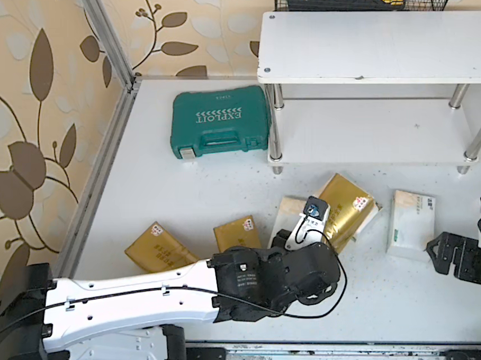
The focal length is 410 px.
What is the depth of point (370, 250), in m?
0.908
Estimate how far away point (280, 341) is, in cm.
79.5
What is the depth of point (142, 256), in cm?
83.2
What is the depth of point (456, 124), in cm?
105.8
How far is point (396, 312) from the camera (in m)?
0.843
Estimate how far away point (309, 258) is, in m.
0.525
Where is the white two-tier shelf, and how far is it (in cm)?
(472, 53), 79.3 cm
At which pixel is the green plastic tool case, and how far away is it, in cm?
(226, 121), 106.9 cm
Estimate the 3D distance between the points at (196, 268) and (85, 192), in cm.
69.0
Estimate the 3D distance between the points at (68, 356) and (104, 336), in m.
0.079
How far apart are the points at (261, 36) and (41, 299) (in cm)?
56.1
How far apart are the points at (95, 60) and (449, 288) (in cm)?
102.7
